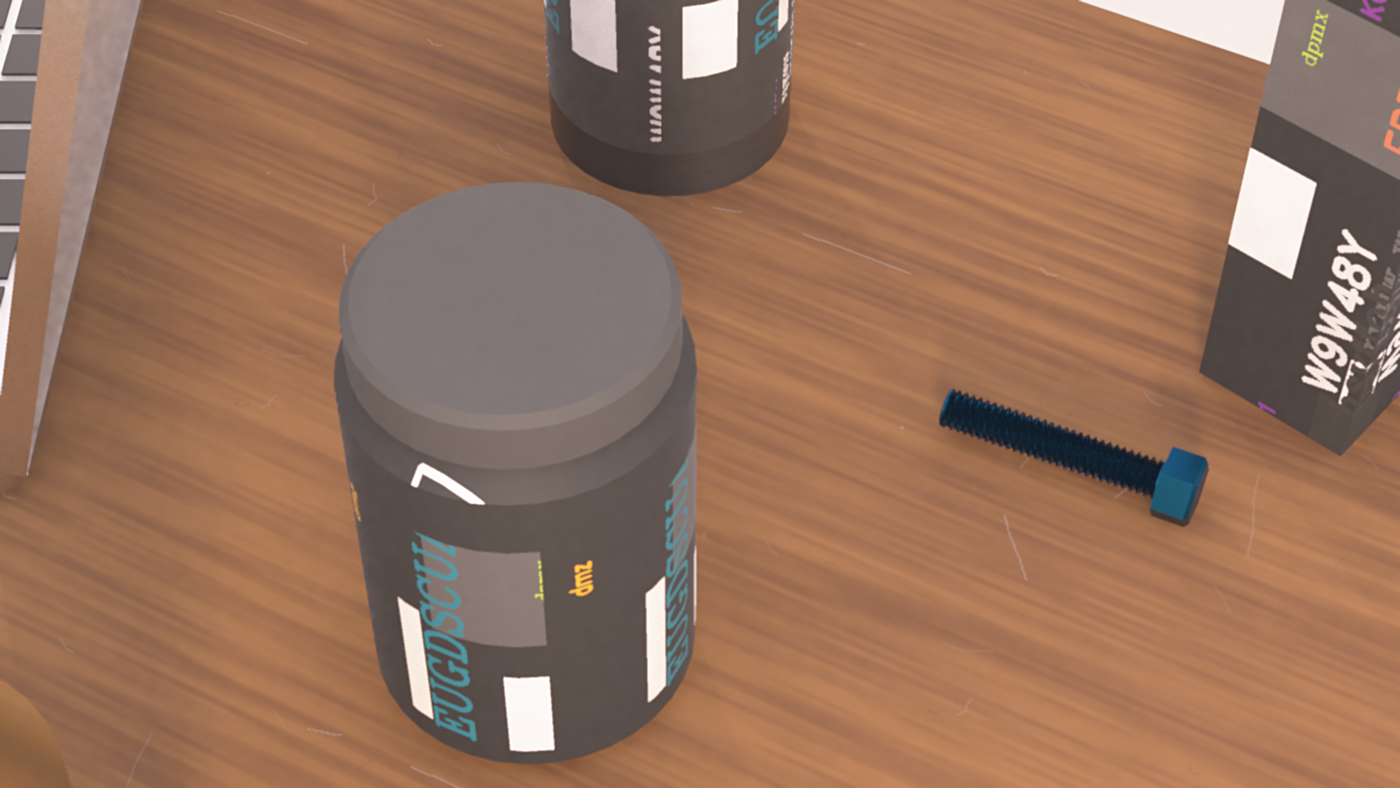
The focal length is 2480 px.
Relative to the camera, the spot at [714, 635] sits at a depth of 56 cm.
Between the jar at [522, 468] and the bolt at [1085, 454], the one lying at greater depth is the bolt.
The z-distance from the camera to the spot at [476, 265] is 48 cm.
